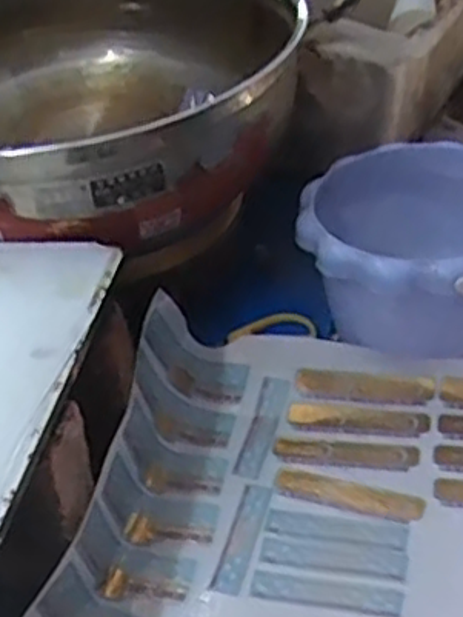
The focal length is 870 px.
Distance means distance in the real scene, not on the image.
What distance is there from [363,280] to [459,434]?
12.1 centimetres

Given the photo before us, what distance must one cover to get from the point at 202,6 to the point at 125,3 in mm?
66

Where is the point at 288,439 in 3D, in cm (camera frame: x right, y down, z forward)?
(3.8, 8.7, 57.2)

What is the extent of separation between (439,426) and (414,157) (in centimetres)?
19.3

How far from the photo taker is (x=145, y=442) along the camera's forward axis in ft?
1.794

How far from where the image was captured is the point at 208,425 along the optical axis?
588 mm

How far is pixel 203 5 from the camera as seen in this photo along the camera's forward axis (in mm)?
696

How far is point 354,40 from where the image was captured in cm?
70.9

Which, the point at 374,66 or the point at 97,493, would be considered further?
the point at 374,66

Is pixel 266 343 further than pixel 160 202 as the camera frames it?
Yes

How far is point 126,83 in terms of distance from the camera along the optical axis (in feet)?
2.354

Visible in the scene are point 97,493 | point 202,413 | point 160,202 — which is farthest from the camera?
point 202,413

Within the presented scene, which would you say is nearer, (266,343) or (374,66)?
(266,343)

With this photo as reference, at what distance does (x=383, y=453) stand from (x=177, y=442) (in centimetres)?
13.5

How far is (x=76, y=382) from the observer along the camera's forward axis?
0.458 meters

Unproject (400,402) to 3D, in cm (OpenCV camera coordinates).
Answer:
(11.4, 6.4, 58.9)

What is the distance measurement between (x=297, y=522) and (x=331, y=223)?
20.6cm

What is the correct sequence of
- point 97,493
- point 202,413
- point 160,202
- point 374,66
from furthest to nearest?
point 374,66
point 202,413
point 160,202
point 97,493

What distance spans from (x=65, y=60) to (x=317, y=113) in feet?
0.692

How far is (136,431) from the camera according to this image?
0.537 metres

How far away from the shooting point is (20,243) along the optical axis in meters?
0.537

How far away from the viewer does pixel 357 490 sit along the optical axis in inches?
20.89

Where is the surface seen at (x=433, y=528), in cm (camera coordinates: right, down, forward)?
(11.8, 12.9, 50.4)
